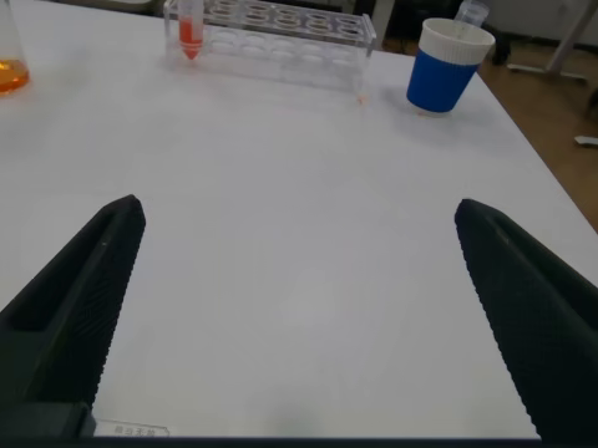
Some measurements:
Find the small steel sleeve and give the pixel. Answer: I can't see the small steel sleeve here.
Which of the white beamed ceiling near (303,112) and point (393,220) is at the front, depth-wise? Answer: I don't see the white beamed ceiling anywhere in the frame.
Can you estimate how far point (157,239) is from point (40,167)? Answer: 132 mm
